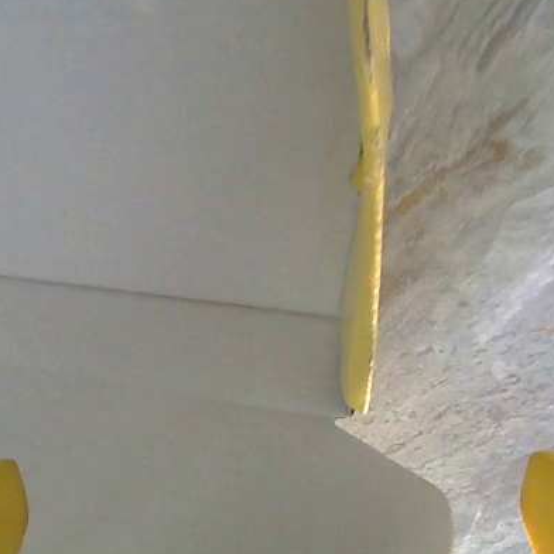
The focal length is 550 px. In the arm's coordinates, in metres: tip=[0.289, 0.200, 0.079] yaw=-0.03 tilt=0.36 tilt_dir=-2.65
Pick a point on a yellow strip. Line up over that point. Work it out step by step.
Yellow strip: pixel (366, 248)
Spot straight below the gripper: (347, 273)
Offset right in the image ~ 0.005 m
Offset up in the image ~ 0.009 m
Image right, in the arm's axes = (cos(yaw), sin(yaw)) = (cos(-0.03), sin(-0.03)) = (1.000, -0.030)
Image up, in the arm's axes = (-sin(yaw), cos(yaw)) = (0.030, 1.000)
Move = offset right * image right + offset up * image up = 0.005 * (1.000, -0.030) + 0.009 * (0.030, 1.000) = (0.005, 0.009) m
Goal = tip + move = (0.289, 0.200) + (0.005, 0.009) = (0.294, 0.209) m
Distance to move = sqrt(0.005**2 + 0.009**2) = 0.010 m
Lined up before the move (within 0.02 m)? 0.010 < 0.02, so yes
